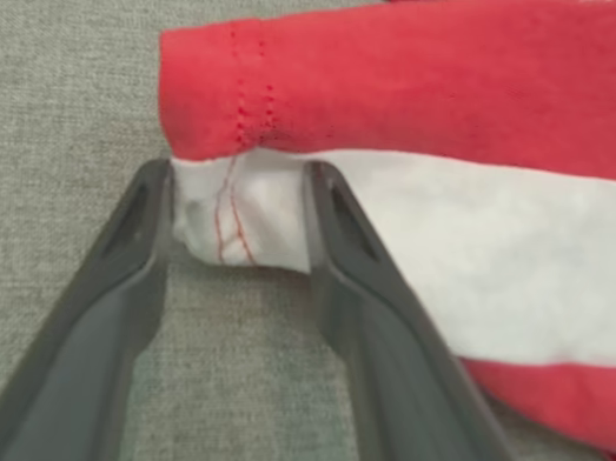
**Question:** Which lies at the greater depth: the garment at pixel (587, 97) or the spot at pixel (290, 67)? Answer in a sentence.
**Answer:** The garment at pixel (587, 97) is further.

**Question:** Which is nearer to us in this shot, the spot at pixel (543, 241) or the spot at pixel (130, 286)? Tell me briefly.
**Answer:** Looks like the spot at pixel (130, 286).

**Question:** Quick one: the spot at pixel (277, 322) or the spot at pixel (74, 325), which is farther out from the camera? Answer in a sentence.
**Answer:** The spot at pixel (277, 322) is the farther one.

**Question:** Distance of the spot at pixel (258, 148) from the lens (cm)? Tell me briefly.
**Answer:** Approximately 11.4 cm.

